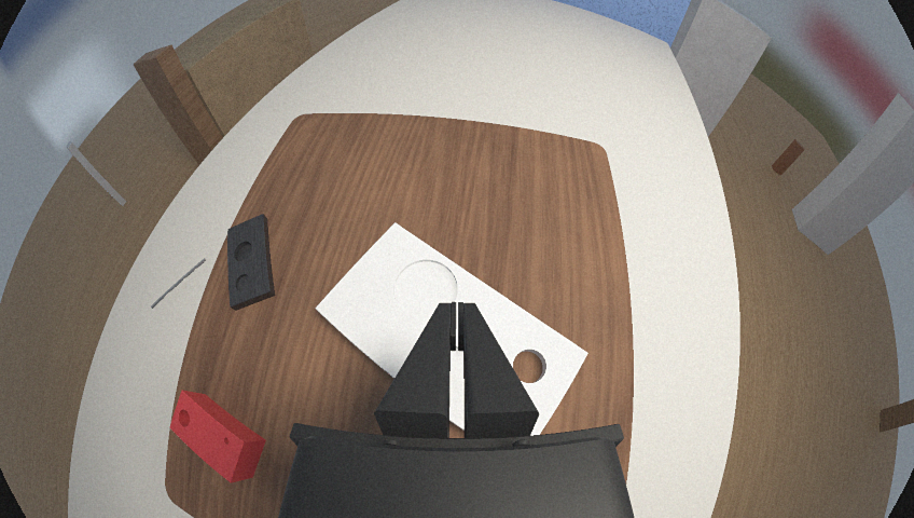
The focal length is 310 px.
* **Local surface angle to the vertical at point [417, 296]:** 90°
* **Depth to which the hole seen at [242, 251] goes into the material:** 0.5 cm
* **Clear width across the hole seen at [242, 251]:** 1.9 cm
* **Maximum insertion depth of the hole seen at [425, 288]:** 0.3 cm
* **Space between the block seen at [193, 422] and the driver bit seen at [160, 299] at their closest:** 11.1 cm
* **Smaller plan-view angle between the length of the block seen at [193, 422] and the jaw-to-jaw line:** 19°
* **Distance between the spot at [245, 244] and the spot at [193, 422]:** 15.1 cm
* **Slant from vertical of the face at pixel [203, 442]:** 90°
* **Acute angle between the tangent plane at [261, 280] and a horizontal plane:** 0°
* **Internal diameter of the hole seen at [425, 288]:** 4.4 cm
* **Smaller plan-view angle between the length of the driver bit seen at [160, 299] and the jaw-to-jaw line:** 40°
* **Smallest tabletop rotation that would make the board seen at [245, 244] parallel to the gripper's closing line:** 67°
